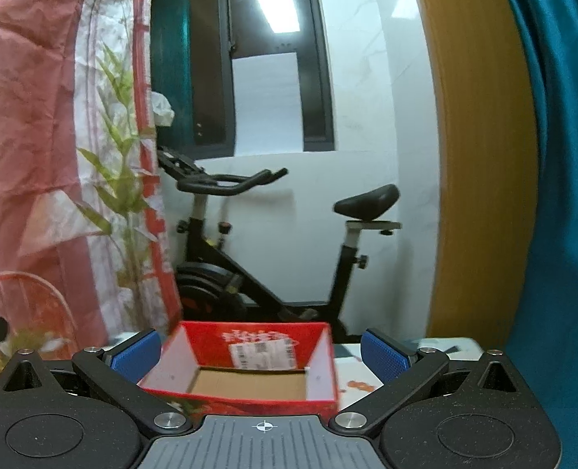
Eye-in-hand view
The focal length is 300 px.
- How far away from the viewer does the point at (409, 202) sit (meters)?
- 1.162 meters
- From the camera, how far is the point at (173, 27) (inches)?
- 58.2 inches
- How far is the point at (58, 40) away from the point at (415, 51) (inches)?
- 40.7 inches
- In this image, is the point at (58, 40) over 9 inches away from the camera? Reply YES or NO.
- YES
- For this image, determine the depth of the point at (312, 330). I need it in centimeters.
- 59.8 centimeters
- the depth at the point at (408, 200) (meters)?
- 1.178 meters
